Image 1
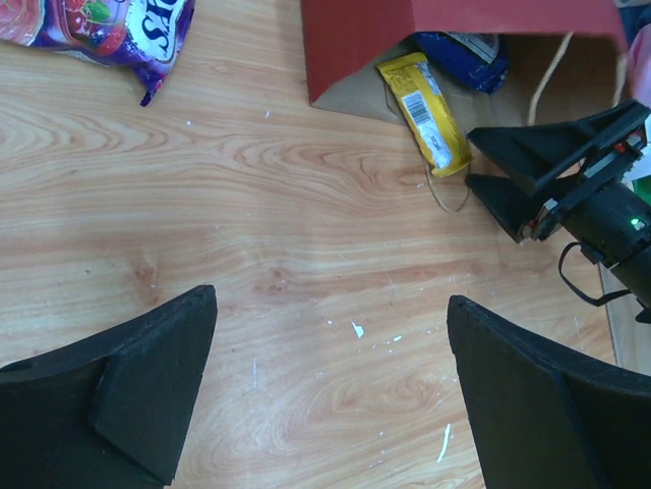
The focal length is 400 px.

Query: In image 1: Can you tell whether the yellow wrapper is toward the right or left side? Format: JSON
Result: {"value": "right"}
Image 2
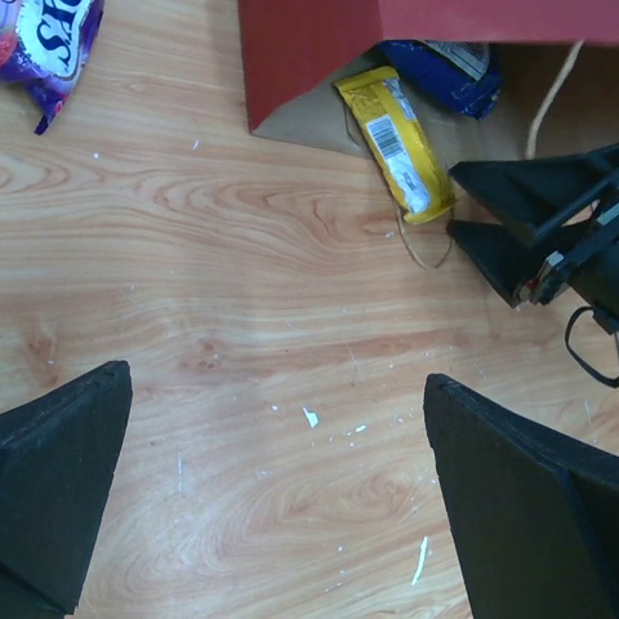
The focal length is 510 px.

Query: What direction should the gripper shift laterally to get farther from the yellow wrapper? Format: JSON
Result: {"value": "left"}
